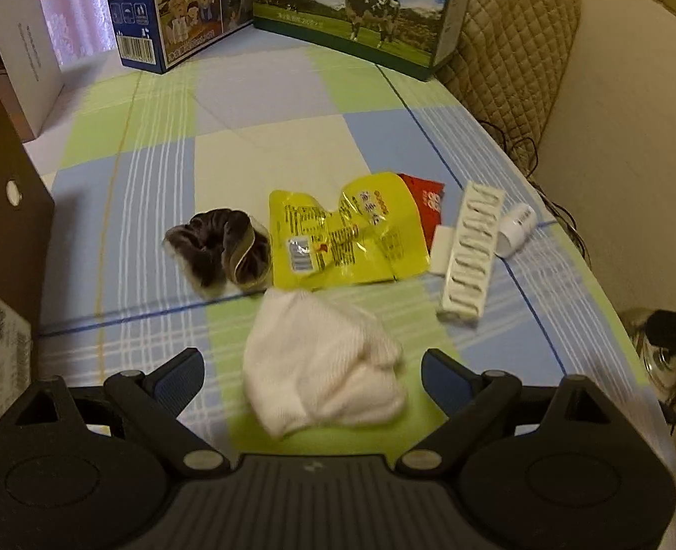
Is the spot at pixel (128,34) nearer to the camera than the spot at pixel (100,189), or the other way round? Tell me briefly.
The nearer one is the spot at pixel (100,189).
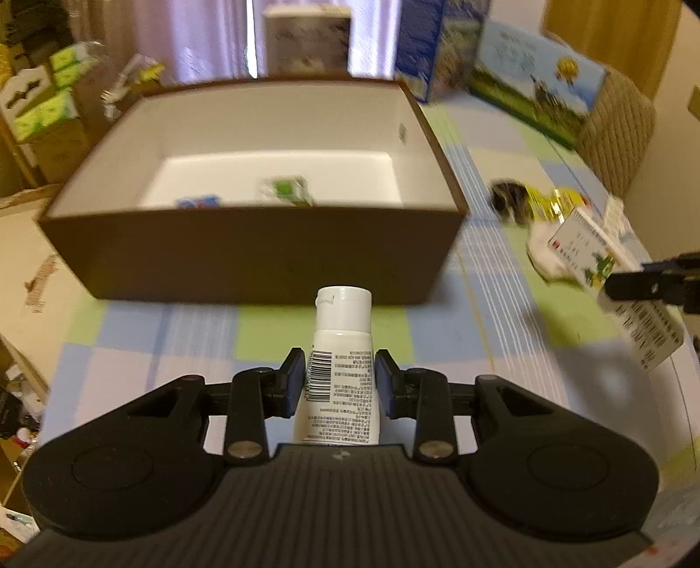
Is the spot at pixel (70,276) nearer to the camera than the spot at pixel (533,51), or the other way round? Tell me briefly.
The nearer one is the spot at pixel (70,276).
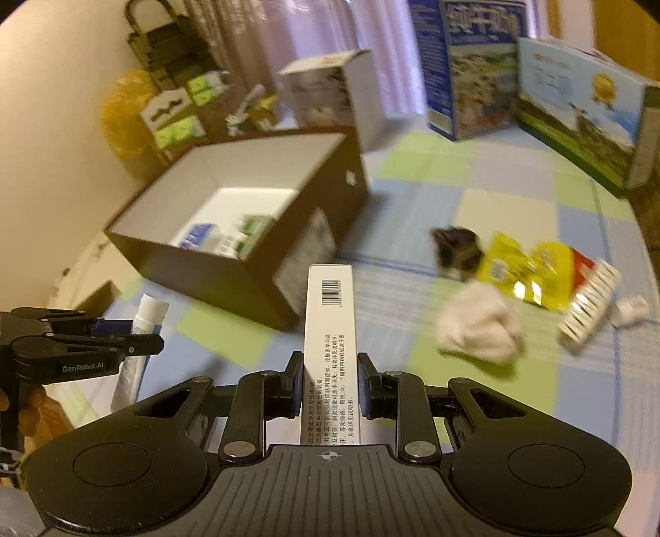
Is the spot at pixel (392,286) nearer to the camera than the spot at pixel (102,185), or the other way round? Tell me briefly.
The nearer one is the spot at pixel (392,286).
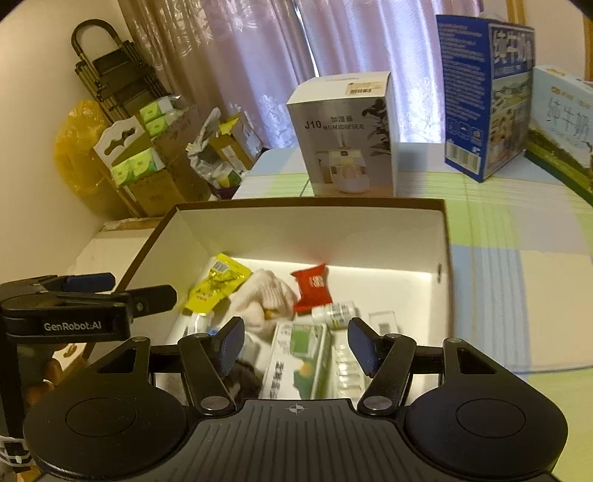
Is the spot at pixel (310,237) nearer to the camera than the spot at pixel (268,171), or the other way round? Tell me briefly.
The nearer one is the spot at pixel (310,237).
